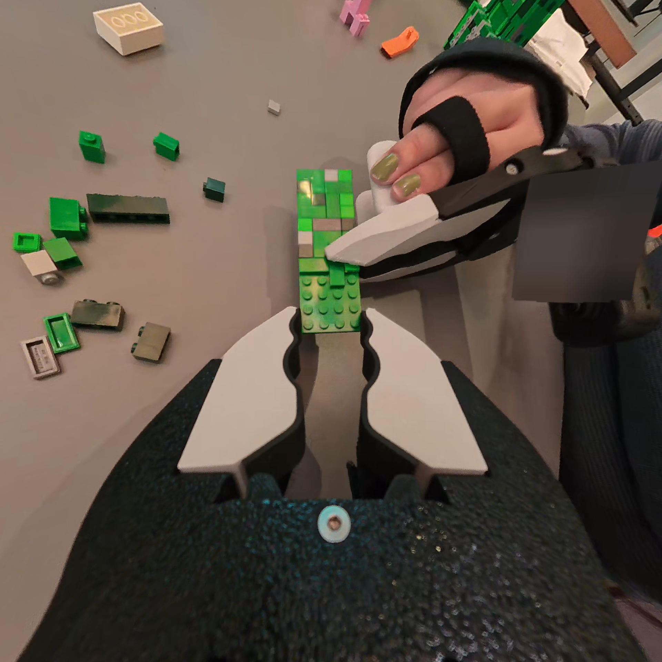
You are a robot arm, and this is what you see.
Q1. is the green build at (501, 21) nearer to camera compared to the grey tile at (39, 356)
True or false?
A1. false

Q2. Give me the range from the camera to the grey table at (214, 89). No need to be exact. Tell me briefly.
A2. 19 cm or so.

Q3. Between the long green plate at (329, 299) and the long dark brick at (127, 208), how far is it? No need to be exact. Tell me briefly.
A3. Close to 11 cm.

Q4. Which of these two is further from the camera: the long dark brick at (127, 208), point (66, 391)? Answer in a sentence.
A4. The long dark brick at (127, 208) lies farther out.

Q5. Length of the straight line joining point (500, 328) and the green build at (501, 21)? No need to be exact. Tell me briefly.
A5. 37 cm or so.

